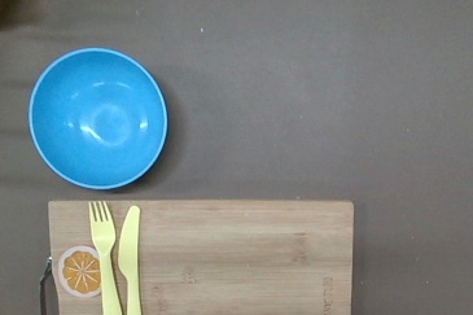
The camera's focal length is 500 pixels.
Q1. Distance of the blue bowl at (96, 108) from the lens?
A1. ~20.3 inches

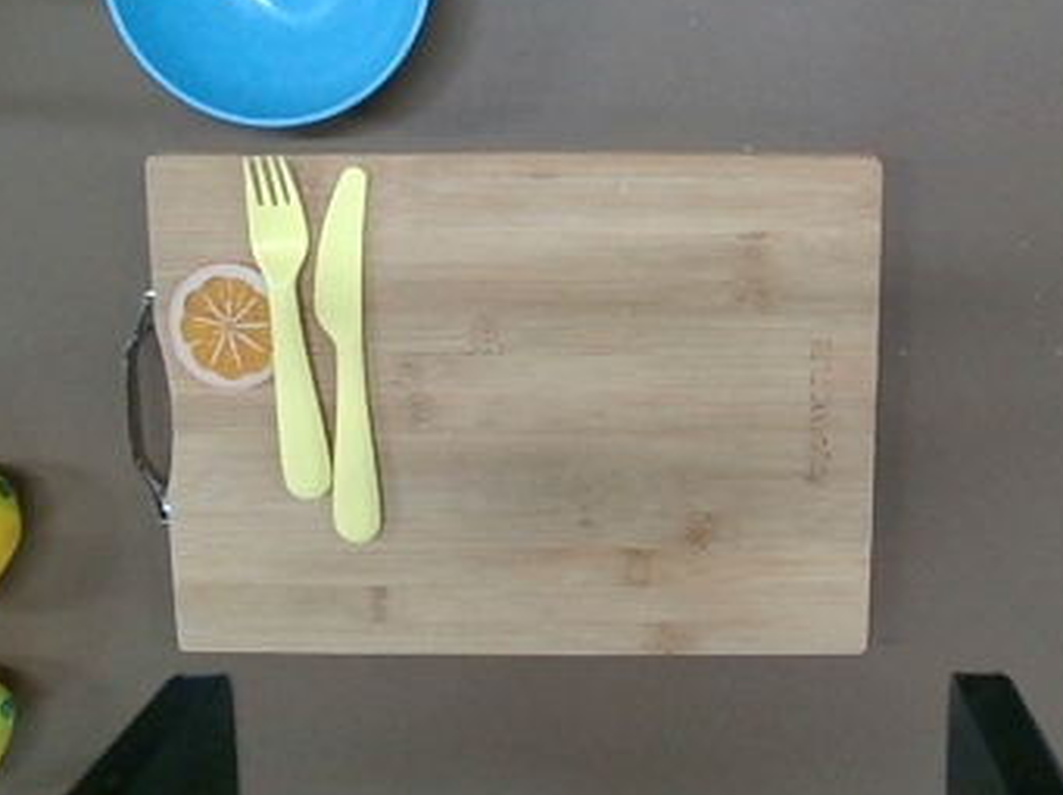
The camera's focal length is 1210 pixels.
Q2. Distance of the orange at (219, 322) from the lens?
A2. ~21.4 inches

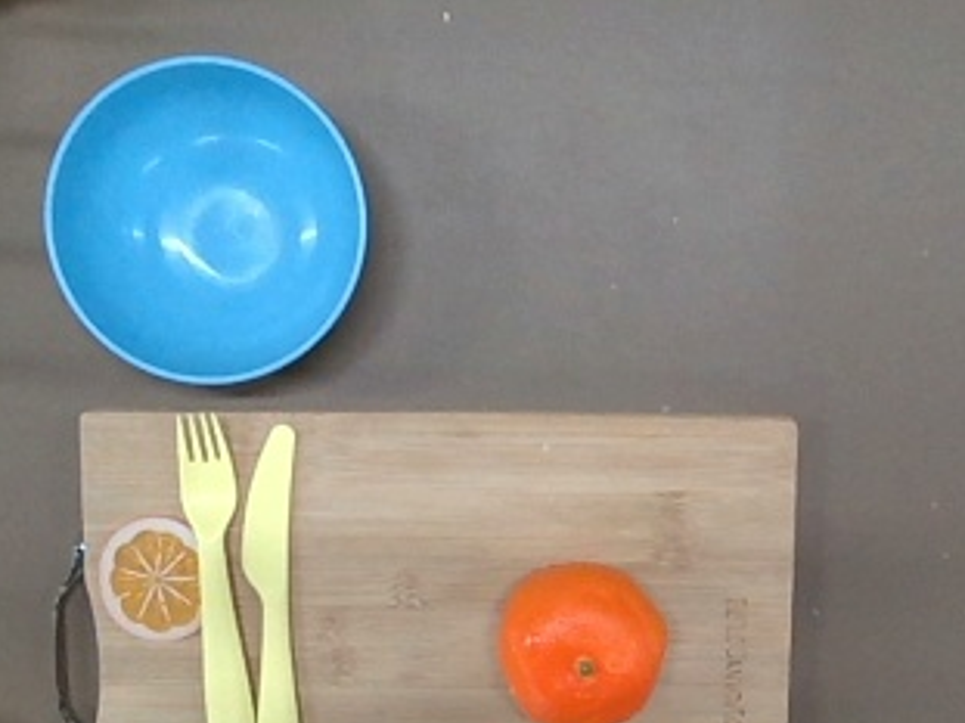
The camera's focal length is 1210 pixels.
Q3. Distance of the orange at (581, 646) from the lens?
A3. ~19.8 inches

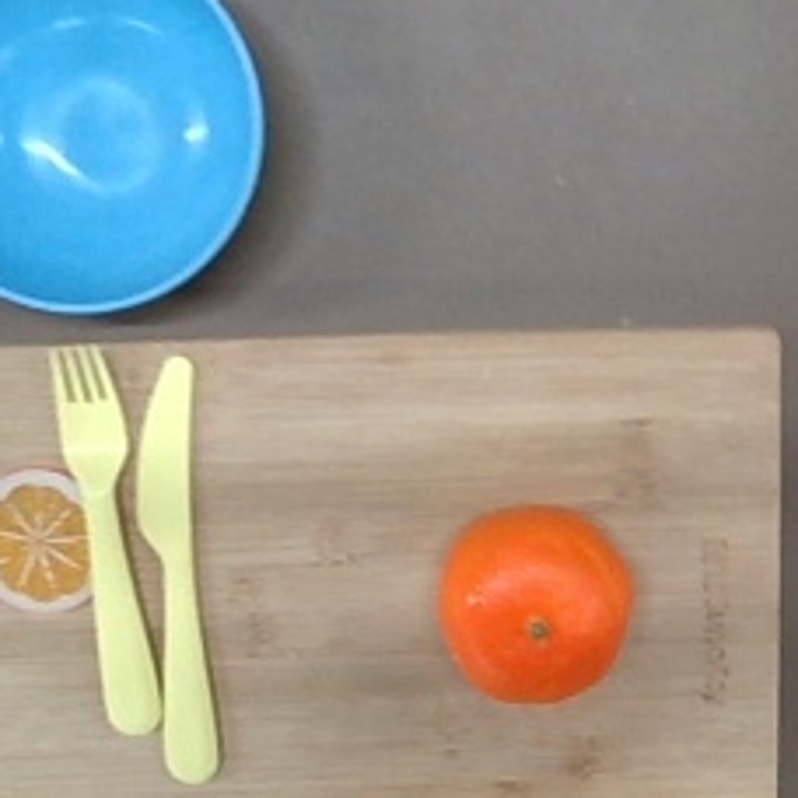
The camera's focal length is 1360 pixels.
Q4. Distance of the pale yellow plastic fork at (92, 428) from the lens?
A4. ~20.7 inches

